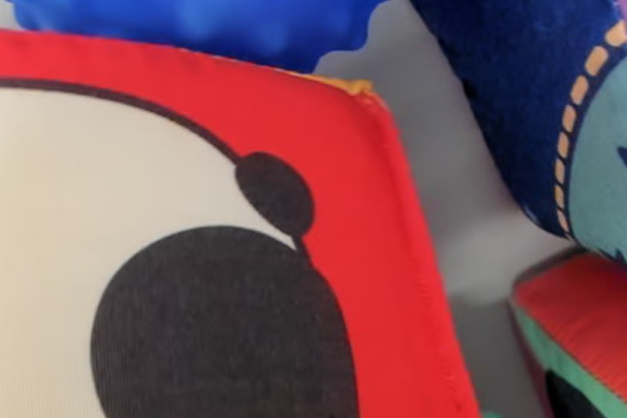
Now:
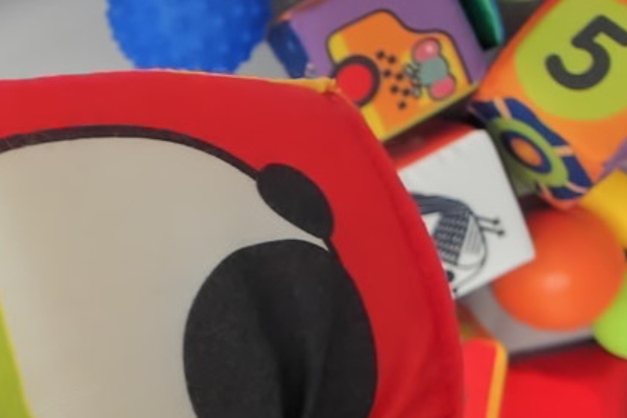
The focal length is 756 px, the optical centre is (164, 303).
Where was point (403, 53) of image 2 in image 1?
out of view
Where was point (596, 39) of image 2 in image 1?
out of view
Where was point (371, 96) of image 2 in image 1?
out of view
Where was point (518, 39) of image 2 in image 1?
out of view
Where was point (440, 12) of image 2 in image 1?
out of view
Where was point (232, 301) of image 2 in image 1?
moved
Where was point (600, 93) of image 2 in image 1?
out of view
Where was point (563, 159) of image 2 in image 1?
out of view
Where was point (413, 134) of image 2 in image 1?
out of view
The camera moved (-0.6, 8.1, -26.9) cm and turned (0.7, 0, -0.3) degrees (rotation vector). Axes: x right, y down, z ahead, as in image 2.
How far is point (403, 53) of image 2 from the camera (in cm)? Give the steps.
Same point in image 1: out of view, so can't triangulate
Depth ≈ 37.6 cm
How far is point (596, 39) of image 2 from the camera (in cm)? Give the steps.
Same point in image 1: out of view, so can't triangulate
Depth ≈ 37.2 cm
